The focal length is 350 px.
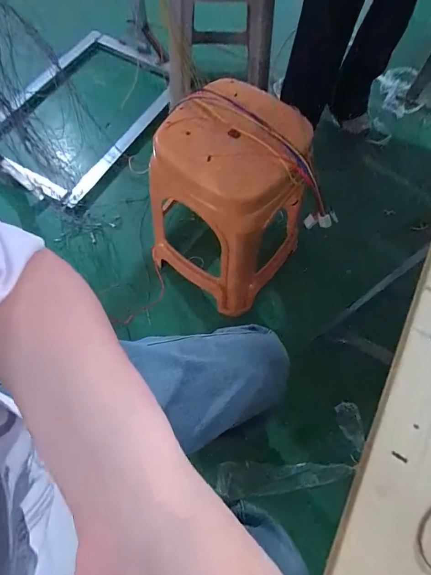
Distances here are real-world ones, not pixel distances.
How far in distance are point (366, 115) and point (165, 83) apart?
29.18 inches

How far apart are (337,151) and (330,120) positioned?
0.380 ft

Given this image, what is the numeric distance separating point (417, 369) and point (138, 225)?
3.171 feet

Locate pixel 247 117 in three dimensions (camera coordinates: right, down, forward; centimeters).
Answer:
(5.9, -31.7, 65.7)

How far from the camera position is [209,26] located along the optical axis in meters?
1.153

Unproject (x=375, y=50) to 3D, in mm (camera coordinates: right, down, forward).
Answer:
(493, -730, 1083)

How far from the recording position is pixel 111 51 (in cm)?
128.5

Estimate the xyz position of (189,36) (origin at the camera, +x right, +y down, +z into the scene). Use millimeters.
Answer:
(-90, -874, 1227)

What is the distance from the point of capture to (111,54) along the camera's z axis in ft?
4.217

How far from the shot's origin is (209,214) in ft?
2.259

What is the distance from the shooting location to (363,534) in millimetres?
234

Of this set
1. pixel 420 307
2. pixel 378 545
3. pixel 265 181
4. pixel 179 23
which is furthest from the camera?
pixel 179 23

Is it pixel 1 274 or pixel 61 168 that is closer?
pixel 1 274

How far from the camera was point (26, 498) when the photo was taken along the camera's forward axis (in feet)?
0.845

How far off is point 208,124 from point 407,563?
69.3 centimetres

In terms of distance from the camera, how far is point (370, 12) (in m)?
1.021

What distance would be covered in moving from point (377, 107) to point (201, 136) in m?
0.967

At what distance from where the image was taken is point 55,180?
1038mm

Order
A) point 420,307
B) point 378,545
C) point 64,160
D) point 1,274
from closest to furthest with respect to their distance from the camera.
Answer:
point 1,274, point 378,545, point 420,307, point 64,160

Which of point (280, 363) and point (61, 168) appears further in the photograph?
point (61, 168)

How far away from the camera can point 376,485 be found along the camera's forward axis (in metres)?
0.245

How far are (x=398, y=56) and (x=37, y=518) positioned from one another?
67.60 inches

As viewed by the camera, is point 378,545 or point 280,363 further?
point 280,363
